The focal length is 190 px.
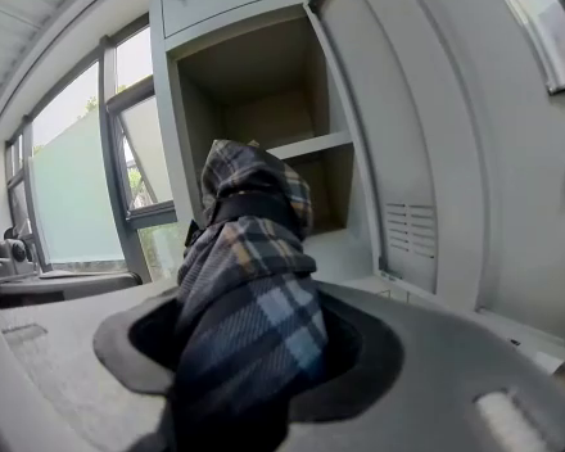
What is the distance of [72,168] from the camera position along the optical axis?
3.434ft

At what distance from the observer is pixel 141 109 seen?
3.130 ft

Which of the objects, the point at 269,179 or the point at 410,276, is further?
the point at 410,276

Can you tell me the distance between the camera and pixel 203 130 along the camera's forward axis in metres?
0.388

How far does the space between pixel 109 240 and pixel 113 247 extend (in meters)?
0.063

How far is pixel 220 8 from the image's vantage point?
183 millimetres

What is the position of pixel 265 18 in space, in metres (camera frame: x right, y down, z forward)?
(-0.009, -0.324, 0.200)

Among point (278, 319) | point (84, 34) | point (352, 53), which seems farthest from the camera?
point (84, 34)

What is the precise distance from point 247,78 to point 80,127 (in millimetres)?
1776

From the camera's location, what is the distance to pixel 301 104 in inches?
23.22

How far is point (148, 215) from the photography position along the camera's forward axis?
3.378 ft

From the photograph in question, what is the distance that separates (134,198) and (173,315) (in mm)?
1450

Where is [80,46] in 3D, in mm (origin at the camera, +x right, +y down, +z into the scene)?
(-1678, -1465, 611)

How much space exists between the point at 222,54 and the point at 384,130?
1.064 feet

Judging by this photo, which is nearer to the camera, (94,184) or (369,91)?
(369,91)

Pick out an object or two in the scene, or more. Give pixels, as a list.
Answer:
- plaid fabric [245,290]
- open door [470,114]

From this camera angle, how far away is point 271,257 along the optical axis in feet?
0.272

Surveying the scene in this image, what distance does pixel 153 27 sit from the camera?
0.185 m
